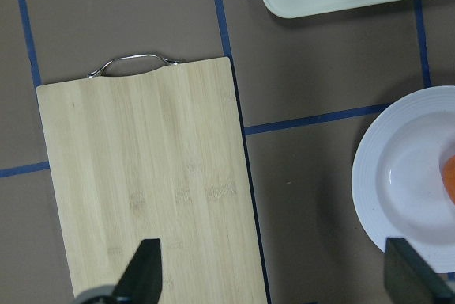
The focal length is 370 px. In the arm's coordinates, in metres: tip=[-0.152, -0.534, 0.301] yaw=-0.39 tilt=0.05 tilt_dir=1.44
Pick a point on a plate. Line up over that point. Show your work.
Plate: at (401, 199)
Spot straight below the gripper: (254, 147)
Gap right in the picture ≈ 0.185 m
Gap up in the picture ≈ -0.069 m
Picture right, in the arm's axes = (cos(yaw), sin(yaw)) = (cos(-0.39), sin(-0.39)) = (0.925, -0.380)
Picture up, in the arm's axes = (-sin(yaw), cos(yaw)) = (0.380, 0.925)
Move = gap right × picture right + gap up × picture up = 0.185 × (0.925, -0.380) + (-0.069) × (0.380, 0.925) = (0.145, -0.134) m
Target = tip + move = (-0.152, -0.534) + (0.145, -0.134) = (-0.007, -0.668) m
Distance to move = √(0.145² + (-0.134)²) = 0.197 m
Lined up to begin with (within 0.02 m)? 0.197 ≥ 0.02, so no
